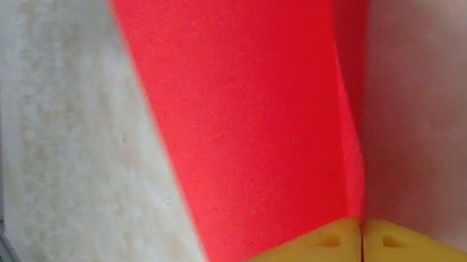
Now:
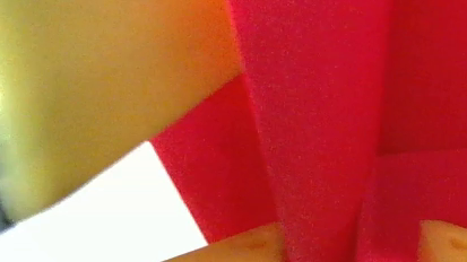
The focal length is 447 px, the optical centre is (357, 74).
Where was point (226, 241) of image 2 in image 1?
on the gripper
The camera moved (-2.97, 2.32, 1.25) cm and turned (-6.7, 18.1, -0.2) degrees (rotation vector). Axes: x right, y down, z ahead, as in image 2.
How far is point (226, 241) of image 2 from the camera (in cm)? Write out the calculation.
Same point in image 1: it moves with the camera, so can't triangulate
Depth by eye ≈ 8.0 cm
